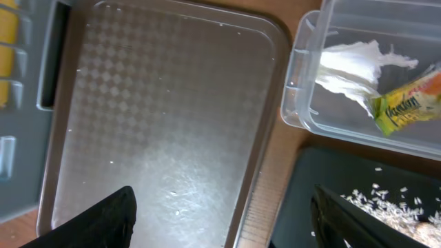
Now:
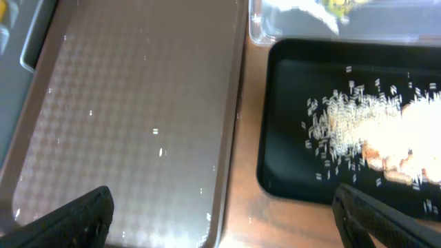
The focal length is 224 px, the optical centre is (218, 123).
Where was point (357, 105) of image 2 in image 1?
[374, 208]
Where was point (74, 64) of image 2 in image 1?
[90, 104]
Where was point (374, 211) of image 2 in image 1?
on the gripper
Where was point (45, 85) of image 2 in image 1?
[64, 123]
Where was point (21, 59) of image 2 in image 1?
[38, 104]
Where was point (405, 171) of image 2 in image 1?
out of view
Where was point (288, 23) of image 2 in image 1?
[327, 107]
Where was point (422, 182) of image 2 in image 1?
out of view
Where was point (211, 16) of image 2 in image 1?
[241, 74]
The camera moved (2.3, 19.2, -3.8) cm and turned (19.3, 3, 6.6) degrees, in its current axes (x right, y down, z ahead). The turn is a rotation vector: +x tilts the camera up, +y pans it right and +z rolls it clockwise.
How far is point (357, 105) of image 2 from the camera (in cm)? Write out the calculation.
Match in image 1: (374, 208)
Lens distortion: small
Corrected for the turn = (374, 208) rotated by (-19.3, -3, -6.6) degrees = (400, 282)
Disparity in y = 282 - 105 = 177 px
Pixels from centre = 282 - 123 = 159 px
Depth = (focal length * move down - pixels from centre * move ahead) / disparity = (224 * 19.2 - 159 * (-3.8)) / 177 = (4300.8 - (-604.2)) / 177 = 4905 / 177 = 27.7 cm
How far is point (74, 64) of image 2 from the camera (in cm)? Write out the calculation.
Match in image 1: (90, 104)
Lens distortion: small
Corrected for the turn = (90, 104) rotated by (-19.3, -3, -6.6) degrees = (71, 198)
Disparity in y = 198 - 64 = 134 px
Pixels from centre = 198 - 123 = 75 px
Depth = (focal length * move down - pixels from centre * move ahead) / disparity = (224 * 19.2 - 75 * (-3.8)) / 134 = (4300.8 - (-285)) / 134 = 4585.8 / 134 = 34.2 cm
